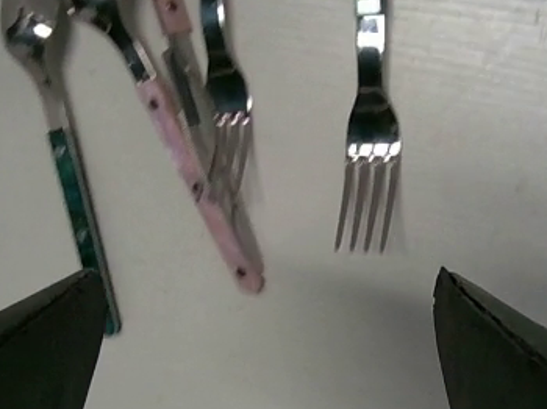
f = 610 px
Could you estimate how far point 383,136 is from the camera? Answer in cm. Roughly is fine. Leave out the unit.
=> 27
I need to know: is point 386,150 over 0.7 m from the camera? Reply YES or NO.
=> NO
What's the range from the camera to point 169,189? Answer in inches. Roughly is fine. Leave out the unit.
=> 12
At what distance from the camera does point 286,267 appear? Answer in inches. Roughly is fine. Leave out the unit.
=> 12
